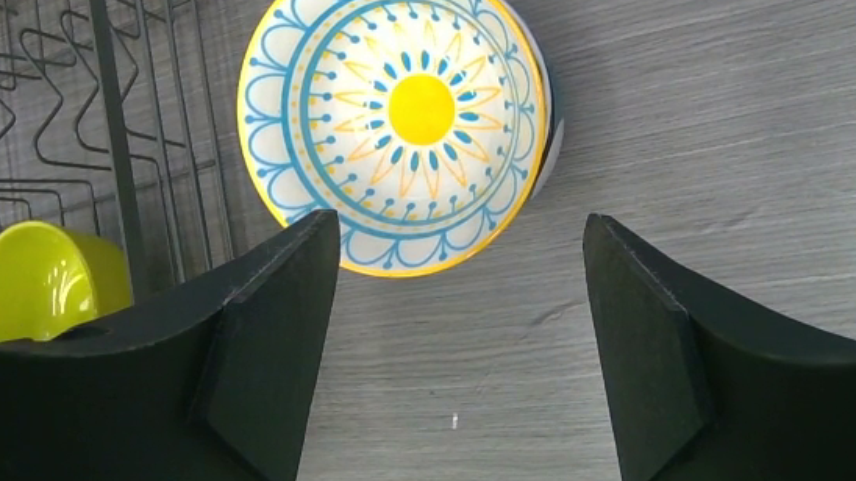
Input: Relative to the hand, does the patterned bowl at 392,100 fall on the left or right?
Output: left
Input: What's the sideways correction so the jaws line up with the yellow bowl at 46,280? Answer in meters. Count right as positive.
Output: -0.273
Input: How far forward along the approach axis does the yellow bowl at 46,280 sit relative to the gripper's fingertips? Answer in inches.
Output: 4.1
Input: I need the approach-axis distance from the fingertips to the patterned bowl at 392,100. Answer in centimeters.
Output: 10.9
